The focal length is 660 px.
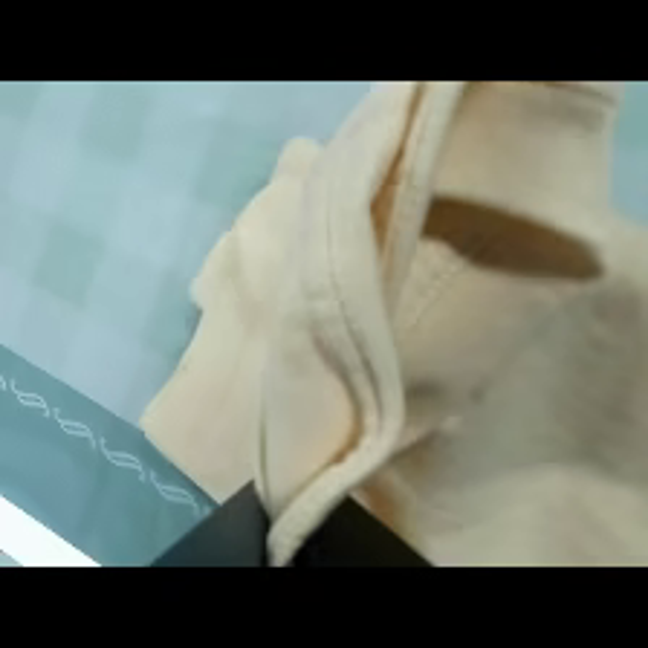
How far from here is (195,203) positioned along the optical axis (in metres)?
0.346

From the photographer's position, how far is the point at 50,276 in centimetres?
39.1

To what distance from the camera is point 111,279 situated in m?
0.370

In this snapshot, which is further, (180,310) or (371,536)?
(180,310)

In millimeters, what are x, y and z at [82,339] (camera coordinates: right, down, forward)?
(-113, -12, 378)

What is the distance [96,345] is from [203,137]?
0.128 metres

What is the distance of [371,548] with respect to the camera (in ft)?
0.458

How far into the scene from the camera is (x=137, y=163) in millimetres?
364

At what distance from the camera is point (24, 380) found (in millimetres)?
394

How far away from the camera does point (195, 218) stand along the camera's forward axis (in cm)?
34.6

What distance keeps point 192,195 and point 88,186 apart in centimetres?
7.3

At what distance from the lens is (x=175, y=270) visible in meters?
0.351

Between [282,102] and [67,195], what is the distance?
5.59 inches

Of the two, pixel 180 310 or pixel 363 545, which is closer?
pixel 363 545

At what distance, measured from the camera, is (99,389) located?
1.219ft

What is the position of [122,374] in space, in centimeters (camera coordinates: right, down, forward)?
(-8.7, 0.8, 36.5)

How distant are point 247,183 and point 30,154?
0.507 ft

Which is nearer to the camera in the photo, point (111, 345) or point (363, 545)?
point (363, 545)

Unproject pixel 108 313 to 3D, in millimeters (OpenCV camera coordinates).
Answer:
(-96, -26, 370)

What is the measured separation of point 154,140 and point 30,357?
147 mm

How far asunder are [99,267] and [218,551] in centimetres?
27.0
